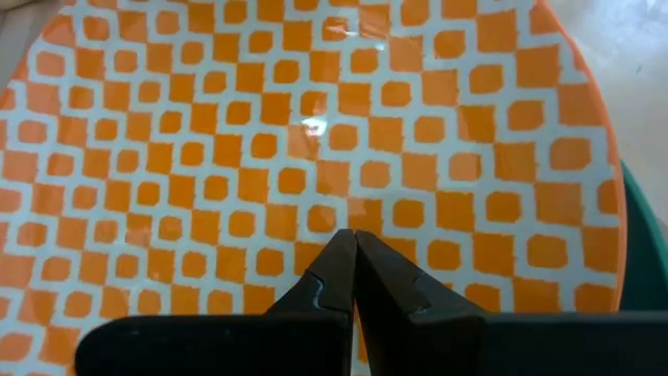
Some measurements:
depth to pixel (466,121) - 0.12 m
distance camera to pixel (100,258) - 0.14 m
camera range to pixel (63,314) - 0.14 m
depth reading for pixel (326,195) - 0.13 m
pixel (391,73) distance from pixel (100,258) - 0.14 m
